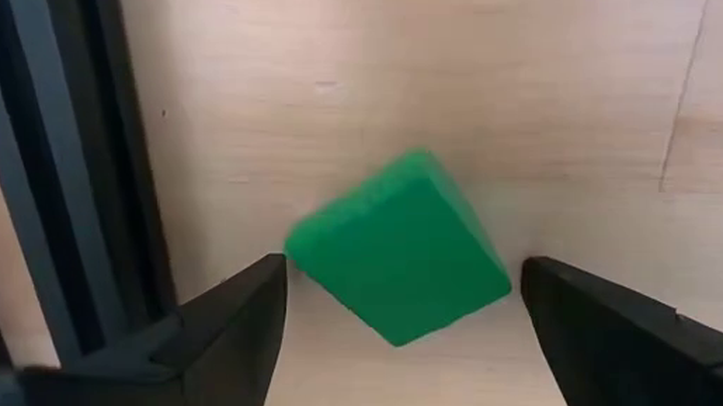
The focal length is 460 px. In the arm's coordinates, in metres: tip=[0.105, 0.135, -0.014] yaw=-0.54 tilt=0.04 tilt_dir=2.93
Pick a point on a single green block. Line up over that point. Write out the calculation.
Single green block: at (400, 246)
Spot straight below the gripper: (406, 282)
Gap right in the image ~ -0.003 m
Gap up in the image ~ 0.018 m
Image right, in the arm's axes = (cos(yaw), sin(yaw)) = (cos(-0.54), sin(-0.54)) = (0.858, -0.514)
Image up, in the arm's axes = (-sin(yaw), cos(yaw)) = (0.514, 0.858)
Move = gap right * image right + gap up * image up = -0.003 * (0.858, -0.514) + 0.018 * (0.514, 0.858) = (0.007, 0.017) m
Target = tip + move = (0.105, 0.135) + (0.007, 0.017) = (0.112, 0.152) m
Distance to move = sqrt(0.007**2 + 0.017**2) = 0.018 m
Lined up before moving (within 0.02 m)? 0.018 < 0.02, so yes
